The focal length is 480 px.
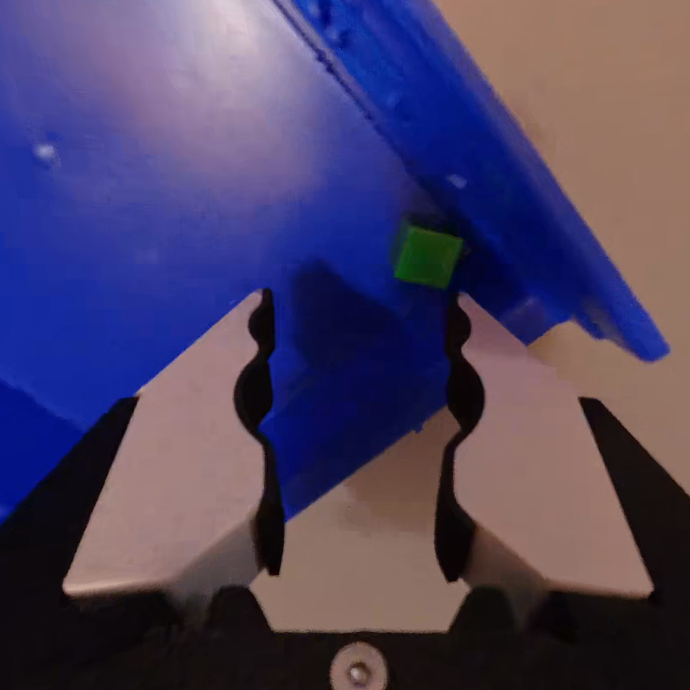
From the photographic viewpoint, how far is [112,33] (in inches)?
6.11

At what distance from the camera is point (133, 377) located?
0.213 meters

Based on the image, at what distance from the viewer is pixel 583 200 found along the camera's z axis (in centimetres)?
17.7

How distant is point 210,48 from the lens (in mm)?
157

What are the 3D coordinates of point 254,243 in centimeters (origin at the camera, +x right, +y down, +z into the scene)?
(-3.4, -3.9, 18.5)

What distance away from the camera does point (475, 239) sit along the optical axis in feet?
0.525

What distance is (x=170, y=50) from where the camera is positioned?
0.157 meters

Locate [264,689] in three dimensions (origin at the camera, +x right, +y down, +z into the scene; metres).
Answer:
(-0.008, 0.035, 0.049)

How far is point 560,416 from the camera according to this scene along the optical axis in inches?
3.45

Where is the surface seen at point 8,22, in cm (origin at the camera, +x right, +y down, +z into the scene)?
(-10.4, -10.1, 15.4)

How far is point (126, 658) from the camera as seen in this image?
2.09 inches

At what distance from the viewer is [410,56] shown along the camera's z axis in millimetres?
80
